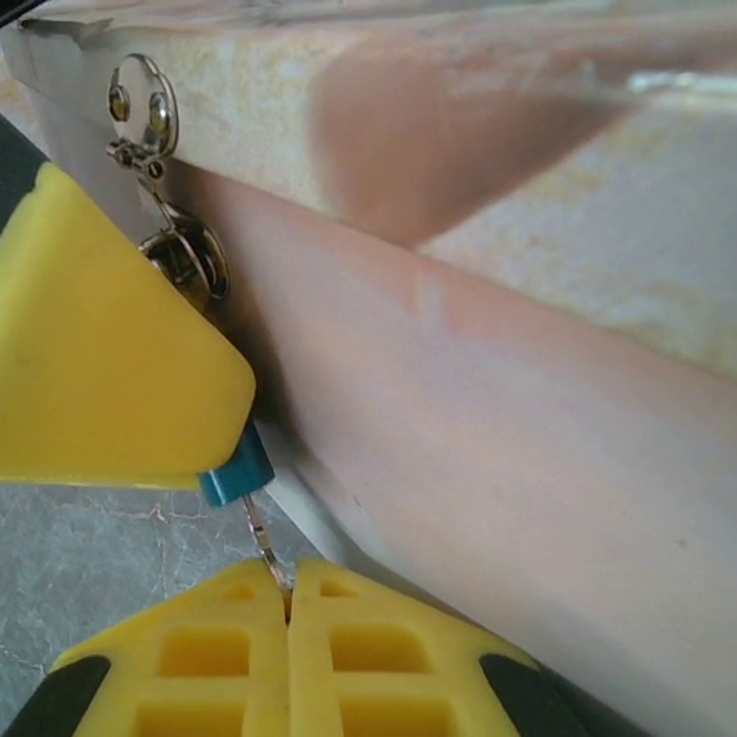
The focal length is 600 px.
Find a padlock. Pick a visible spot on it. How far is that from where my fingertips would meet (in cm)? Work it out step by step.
Where the fingertips would meet: at (294, 589), depth: about 9.3 cm
Padlock: at (237, 475), depth: about 8.5 cm
Forward = object depth - fingertip depth = 8.5 - 9.3 = -0.8 cm
Right of the fingertips: about -0.8 cm
Down from the fingertips: about -1.9 cm
Straight-line distance = sqrt(forward^2 + right^2 + down^2) = sqrt((-0.8)^2 + (-0.8)^2 + (-1.9)^2) = 2.2 cm
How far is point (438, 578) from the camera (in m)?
0.073
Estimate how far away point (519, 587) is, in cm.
6.0
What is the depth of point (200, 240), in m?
0.086
